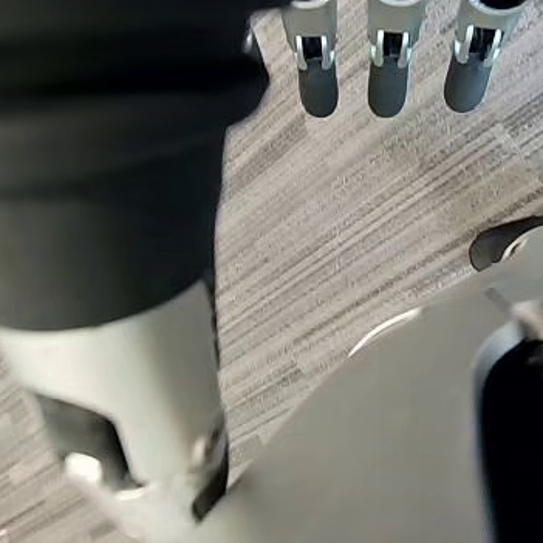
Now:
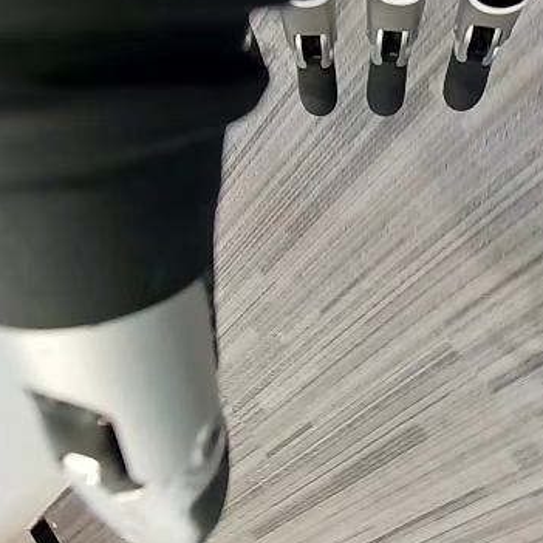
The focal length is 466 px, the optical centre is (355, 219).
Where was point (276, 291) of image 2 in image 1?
hidden
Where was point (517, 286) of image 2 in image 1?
[358, 314]
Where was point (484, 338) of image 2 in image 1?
[326, 359]
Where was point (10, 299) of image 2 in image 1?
on the gripper
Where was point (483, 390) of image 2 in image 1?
hidden
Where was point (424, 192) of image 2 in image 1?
[291, 218]
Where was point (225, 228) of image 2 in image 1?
hidden
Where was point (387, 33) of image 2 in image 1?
on the gripper
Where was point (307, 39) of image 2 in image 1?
on the gripper
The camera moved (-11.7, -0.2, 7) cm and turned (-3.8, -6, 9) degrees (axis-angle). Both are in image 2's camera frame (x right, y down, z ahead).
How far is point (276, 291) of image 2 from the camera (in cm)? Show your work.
In image 1: hidden, so can't triangulate
Depth by eye ≈ 77.0 cm
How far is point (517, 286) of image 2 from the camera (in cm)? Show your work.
In image 1: (358, 314)
Lens distortion: small
Without the rotation = (358, 314) rotated by (3.8, 6, -9) degrees = (419, 277)
Shift in x = 419 − 517 = -98 px
Pixels from centre = 419 − 355 = 64 px
Depth = (focal length × move right − pixels from centre × move ahead) ÷ shift = (466 × (-11.7) − 64 × 7) ÷ (-98) = (-5452.2 − 448) ÷ (-98) = -5900.2 ÷ (-98) = 60.2 cm
